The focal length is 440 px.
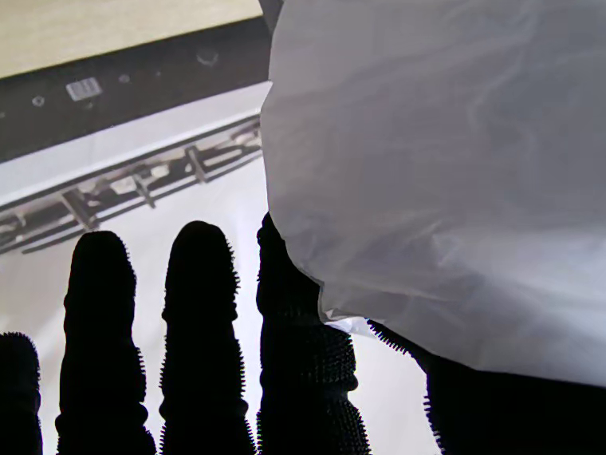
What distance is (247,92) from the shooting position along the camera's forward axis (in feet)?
1.462

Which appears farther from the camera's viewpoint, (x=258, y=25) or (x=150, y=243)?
(x=258, y=25)

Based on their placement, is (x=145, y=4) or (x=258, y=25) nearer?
(x=145, y=4)

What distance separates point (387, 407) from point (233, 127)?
0.298 m

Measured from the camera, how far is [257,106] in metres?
0.445

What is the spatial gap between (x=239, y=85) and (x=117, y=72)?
0.122 meters

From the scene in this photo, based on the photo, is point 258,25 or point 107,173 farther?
point 258,25

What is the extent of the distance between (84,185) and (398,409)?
34.0cm

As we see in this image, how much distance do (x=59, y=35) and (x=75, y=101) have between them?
0.191 ft

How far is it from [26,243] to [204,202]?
15.1 cm

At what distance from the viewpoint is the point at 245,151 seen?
422 millimetres

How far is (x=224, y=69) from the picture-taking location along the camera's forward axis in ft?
1.444

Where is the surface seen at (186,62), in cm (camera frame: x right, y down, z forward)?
(-11.5, -16.1, 41.8)

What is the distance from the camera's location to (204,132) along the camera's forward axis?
40.8 cm

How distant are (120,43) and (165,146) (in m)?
0.096

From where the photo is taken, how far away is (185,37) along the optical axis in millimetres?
417

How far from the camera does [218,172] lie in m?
0.402

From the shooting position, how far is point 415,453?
1.330ft

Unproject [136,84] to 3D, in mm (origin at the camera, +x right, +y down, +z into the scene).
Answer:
(-154, -133, 387)

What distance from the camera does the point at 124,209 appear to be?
1.136 feet

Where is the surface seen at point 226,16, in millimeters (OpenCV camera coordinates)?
(-74, -202, 418)
